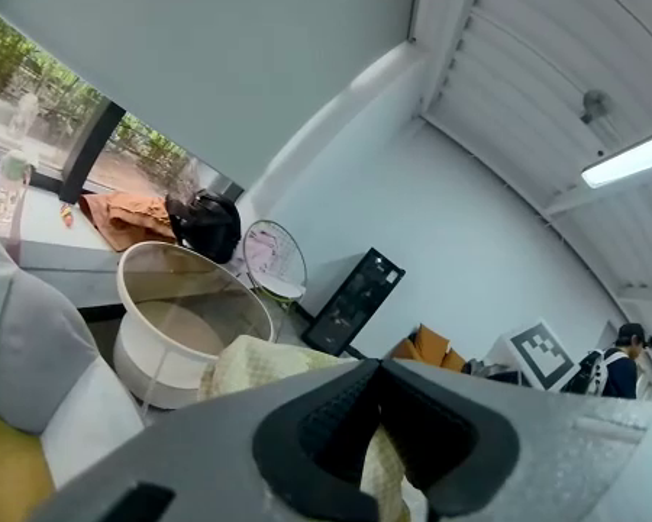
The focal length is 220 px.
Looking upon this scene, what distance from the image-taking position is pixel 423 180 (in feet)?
7.272

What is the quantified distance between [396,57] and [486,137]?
1.477m

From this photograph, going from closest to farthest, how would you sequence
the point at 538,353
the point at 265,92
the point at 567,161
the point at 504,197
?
the point at 538,353 < the point at 265,92 < the point at 567,161 < the point at 504,197

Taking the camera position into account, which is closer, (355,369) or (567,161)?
(355,369)

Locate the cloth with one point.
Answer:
[386,480]

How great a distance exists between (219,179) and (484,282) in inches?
106.80

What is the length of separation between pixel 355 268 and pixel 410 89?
175.2 cm

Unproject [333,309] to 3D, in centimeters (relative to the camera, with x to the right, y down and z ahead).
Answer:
(6.4, 43.7, 195.4)

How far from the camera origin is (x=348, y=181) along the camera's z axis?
2212 mm

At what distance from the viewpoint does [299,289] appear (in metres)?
1.504

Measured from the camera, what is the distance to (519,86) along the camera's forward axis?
1.085m

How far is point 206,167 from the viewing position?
135.8 cm

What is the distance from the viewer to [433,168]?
219.8 centimetres

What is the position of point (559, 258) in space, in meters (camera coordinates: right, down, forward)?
(2.966, -0.009, 1.806)

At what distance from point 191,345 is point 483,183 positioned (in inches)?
118.86

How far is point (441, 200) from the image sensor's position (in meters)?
2.172

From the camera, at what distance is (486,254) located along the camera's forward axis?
2041 mm

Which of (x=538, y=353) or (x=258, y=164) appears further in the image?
(x=258, y=164)
